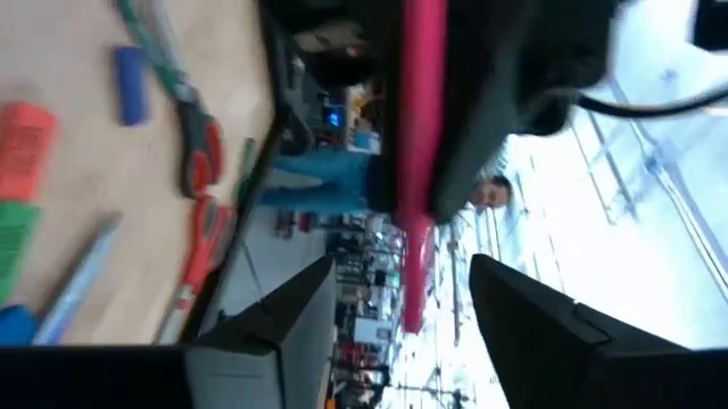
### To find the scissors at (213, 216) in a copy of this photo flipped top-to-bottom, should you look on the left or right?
Left.

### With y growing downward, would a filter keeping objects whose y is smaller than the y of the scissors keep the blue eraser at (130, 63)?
Yes.

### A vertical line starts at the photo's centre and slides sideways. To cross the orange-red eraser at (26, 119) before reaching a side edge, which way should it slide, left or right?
Left.

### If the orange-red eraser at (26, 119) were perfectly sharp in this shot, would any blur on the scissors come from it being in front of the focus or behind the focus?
Behind the focus.

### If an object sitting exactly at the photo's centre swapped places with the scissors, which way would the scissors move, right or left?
Right.

